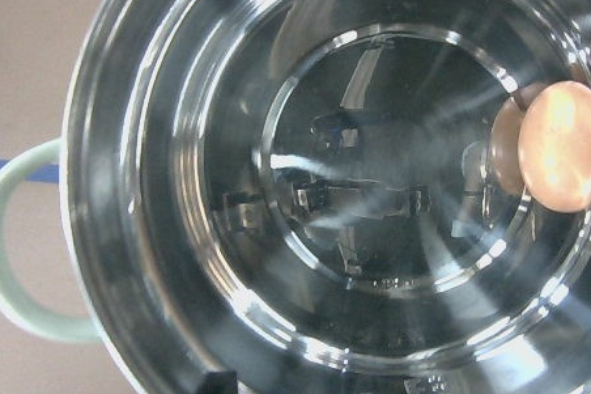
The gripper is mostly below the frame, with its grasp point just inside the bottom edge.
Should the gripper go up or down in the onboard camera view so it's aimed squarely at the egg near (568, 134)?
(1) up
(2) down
1

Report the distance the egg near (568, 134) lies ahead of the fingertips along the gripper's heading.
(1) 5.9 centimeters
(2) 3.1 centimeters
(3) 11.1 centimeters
3

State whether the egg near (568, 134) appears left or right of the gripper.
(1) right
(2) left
1

